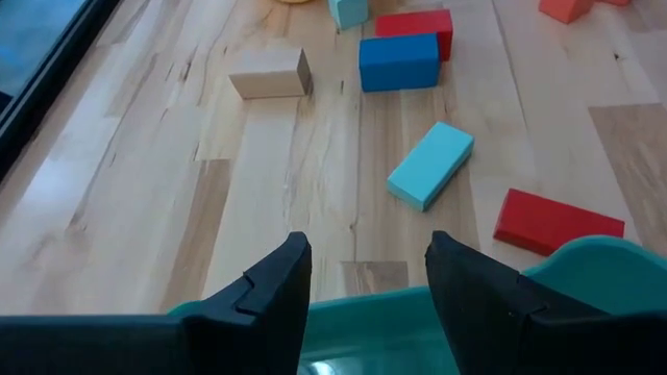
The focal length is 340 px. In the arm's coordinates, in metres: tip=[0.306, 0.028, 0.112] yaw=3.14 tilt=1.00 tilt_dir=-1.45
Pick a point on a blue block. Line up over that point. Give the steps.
Blue block: at (418, 180)
Spot straight below the gripper: (382, 302)
Gap right in the picture ≈ 0.027 m
Gap up in the picture ≈ 0.084 m
Picture right, in the arm's axes = (cos(yaw), sin(yaw)) = (cos(3.14), sin(3.14)) = (-1.000, 0.002)
Picture up, in the arm's axes = (-sin(yaw), cos(yaw)) = (-0.002, -1.000)
Move = gap right × picture right + gap up × picture up = 0.027 × (-1.000, 0.002) + 0.084 × (-0.002, -1.000) = (-0.027, -0.084) m
Target = tip + move = (0.306, 0.028) + (-0.027, -0.084) = (0.279, -0.056) m
Distance to move = √((-0.027)² + (-0.084)²) = 0.088 m
Lined up before moving (within 0.02 m)? 0.088 ≥ 0.02, so no
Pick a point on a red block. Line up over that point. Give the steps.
Red block: at (540, 223)
Spot straight below the gripper: (382, 302)
Gap right in the picture ≈ 0.090 m
Gap up in the picture ≈ 0.049 m
Picture right, in the arm's axes = (cos(yaw), sin(yaw)) = (cos(3.14), sin(3.14)) = (-1.000, 0.002)
Picture up, in the arm's axes = (-sin(yaw), cos(yaw)) = (-0.002, -1.000)
Move = gap right × picture right + gap up × picture up = 0.090 × (-1.000, 0.002) + 0.049 × (-0.002, -1.000) = (-0.090, -0.049) m
Target = tip + move = (0.306, 0.028) + (-0.090, -0.049) = (0.216, -0.021) m
Distance to move = √((-0.090)² + (-0.049)²) = 0.102 m
Lined up before moving (within 0.02 m)? 0.102 ≥ 0.02, so no
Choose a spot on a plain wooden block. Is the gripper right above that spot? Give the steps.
Plain wooden block: at (269, 72)
Spot straight below the gripper: (382, 302)
Gap right in the picture ≈ -0.076 m
Gap up in the picture ≈ 0.191 m
Picture right, in the arm's axes = (cos(yaw), sin(yaw)) = (cos(3.14), sin(3.14)) = (-1.000, 0.002)
Picture up, in the arm's axes = (-sin(yaw), cos(yaw)) = (-0.002, -1.000)
Move = gap right × picture right + gap up × picture up = -0.076 × (-1.000, 0.002) + 0.191 × (-0.002, -1.000) = (0.076, -0.191) m
Target = tip + move = (0.306, 0.028) + (0.076, -0.191) = (0.382, -0.163) m
Distance to move = √(0.076² + (-0.191)²) = 0.206 m
Lined up (within 0.02 m)? 0.206 ≥ 0.02, so no
